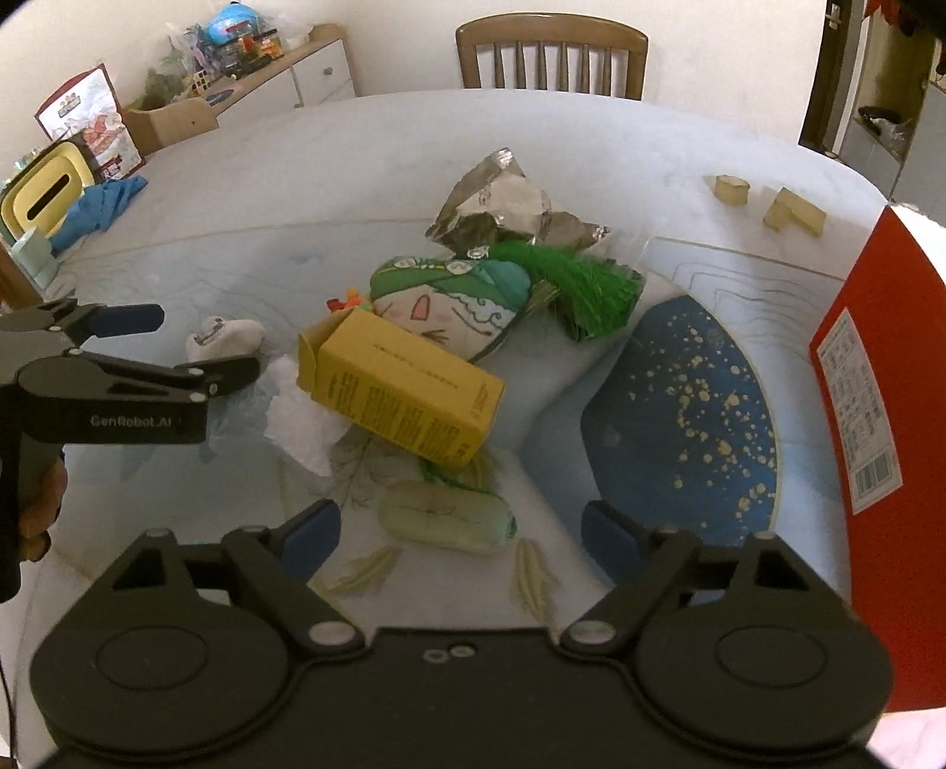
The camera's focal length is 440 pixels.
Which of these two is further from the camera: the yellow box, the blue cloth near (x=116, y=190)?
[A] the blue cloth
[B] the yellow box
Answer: A
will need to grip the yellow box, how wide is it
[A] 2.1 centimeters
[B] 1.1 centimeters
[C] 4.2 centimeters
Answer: C
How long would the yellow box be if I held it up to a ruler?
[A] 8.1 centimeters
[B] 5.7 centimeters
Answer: A
